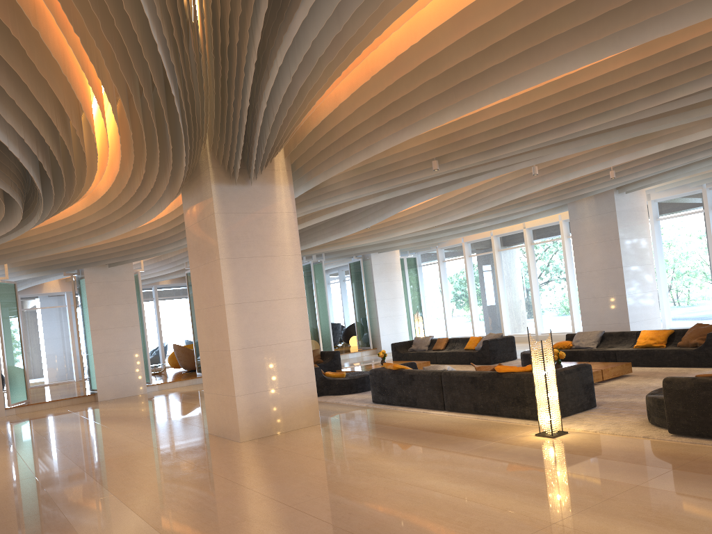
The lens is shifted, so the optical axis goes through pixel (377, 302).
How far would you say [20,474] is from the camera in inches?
311

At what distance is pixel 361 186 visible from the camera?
1012 cm

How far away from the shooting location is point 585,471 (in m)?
5.28

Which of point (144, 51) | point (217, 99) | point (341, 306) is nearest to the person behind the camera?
point (144, 51)

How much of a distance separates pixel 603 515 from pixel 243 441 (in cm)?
534

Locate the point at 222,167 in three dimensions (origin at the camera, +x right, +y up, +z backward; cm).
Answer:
(-213, 186, -846)

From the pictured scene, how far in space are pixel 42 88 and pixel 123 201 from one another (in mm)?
4571

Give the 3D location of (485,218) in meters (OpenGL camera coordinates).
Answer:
(2.75, 2.13, -15.65)

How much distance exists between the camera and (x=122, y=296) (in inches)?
658

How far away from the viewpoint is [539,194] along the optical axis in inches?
546

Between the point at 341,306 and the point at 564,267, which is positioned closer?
the point at 564,267

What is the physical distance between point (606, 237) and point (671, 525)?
1089cm

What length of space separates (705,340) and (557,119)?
16.8 ft

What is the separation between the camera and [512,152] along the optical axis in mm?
8627

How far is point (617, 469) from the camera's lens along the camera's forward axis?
5.21 metres

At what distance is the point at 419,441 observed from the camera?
7164mm

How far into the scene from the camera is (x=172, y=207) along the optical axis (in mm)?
11908

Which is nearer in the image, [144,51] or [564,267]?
[144,51]

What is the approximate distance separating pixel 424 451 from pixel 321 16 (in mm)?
4383

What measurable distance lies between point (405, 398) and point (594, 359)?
4324 mm

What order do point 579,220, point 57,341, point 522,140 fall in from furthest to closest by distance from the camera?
1. point 57,341
2. point 579,220
3. point 522,140

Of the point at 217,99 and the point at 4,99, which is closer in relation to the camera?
the point at 4,99

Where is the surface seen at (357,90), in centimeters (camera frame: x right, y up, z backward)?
(-22, 235, -684)
